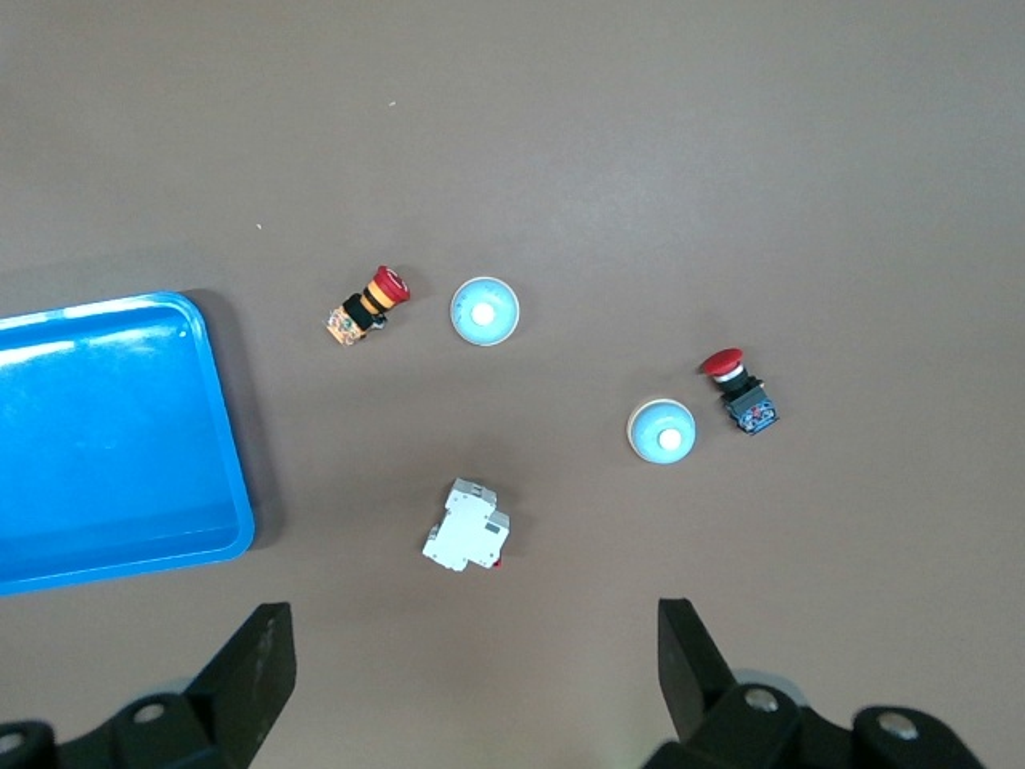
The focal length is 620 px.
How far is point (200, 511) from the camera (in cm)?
62.2
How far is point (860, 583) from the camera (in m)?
0.633
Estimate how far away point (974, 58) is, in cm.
54.4
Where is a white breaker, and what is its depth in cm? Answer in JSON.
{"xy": [471, 532], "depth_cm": 59.2}
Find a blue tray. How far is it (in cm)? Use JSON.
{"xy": [122, 484], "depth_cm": 61.7}
